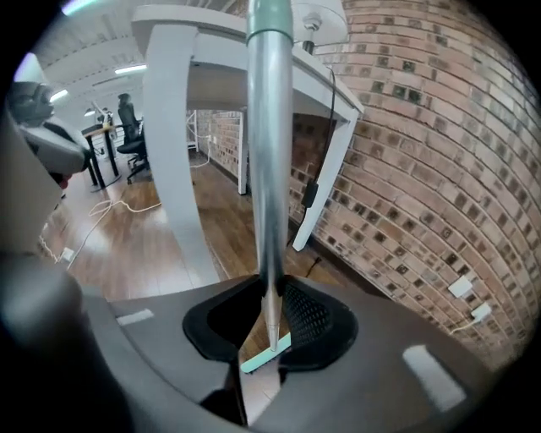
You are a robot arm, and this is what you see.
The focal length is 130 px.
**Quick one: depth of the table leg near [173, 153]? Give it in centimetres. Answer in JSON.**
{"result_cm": 12.9}

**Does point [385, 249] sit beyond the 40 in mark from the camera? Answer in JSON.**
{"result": false}

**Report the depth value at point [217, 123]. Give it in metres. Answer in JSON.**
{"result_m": 1.283}

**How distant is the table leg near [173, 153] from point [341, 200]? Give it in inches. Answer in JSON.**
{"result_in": 24.1}

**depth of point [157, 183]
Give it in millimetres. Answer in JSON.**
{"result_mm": 134}

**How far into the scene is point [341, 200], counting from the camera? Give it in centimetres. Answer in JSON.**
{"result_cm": 54.3}

